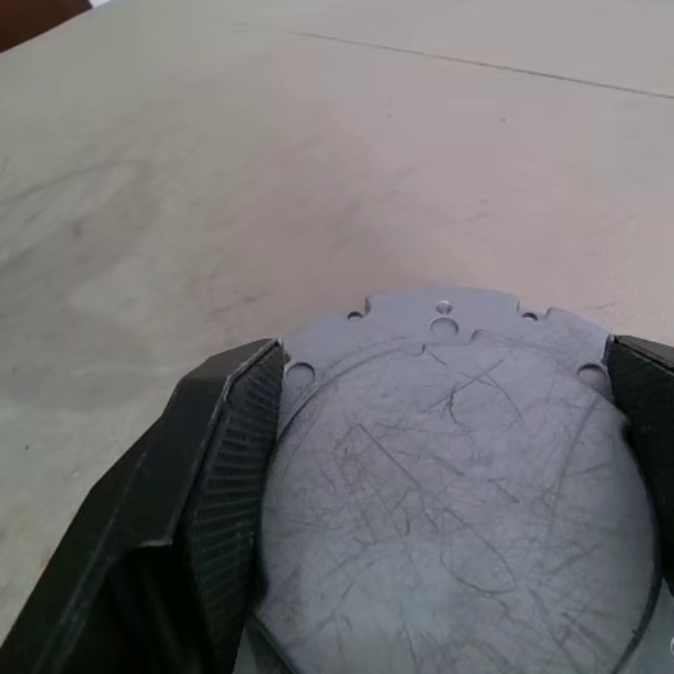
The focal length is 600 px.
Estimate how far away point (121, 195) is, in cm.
23.0
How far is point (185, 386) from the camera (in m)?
0.076
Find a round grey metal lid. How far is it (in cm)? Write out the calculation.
Position in the image: (457, 523)
Edge pixels: (268, 481), (641, 481)
Size in the image = 641 - 268 = 373 px
Actual size ~ 5.2 cm
Depth = focal length * actual size / size in the image = 600 * 5.2 / 373 = 8.4 cm
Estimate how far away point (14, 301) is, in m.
0.201
